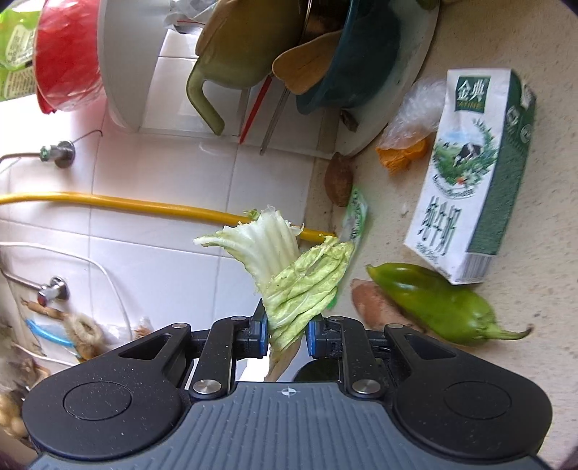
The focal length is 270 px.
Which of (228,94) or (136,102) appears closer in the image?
(136,102)

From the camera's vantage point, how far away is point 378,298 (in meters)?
0.227

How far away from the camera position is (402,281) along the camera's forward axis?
0.192m

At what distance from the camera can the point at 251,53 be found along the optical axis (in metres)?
0.240

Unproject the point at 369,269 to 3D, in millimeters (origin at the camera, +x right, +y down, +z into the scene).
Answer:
(66, 20, 222)

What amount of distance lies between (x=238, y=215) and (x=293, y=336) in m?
0.328

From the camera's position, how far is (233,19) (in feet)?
0.640

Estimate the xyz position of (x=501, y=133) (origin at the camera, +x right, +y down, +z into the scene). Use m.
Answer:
(0.109, -0.058, 0.099)

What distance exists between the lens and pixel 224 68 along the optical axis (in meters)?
0.258

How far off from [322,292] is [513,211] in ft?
0.429

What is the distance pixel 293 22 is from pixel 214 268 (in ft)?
1.255

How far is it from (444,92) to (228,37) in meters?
0.216

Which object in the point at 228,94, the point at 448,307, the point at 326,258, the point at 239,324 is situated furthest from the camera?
the point at 228,94

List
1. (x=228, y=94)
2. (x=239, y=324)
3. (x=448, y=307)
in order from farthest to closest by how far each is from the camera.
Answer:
(x=228, y=94), (x=448, y=307), (x=239, y=324)

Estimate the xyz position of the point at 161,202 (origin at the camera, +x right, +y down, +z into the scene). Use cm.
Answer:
(-20.9, -7.0, 39.4)

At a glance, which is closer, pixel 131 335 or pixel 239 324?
pixel 239 324

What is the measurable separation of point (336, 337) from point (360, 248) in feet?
0.807

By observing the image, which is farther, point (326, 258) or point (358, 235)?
point (358, 235)

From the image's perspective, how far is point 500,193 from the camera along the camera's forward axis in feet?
0.384

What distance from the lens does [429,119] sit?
0.161m

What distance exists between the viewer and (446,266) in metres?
0.137

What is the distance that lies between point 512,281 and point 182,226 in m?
0.429

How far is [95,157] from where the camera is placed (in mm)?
347
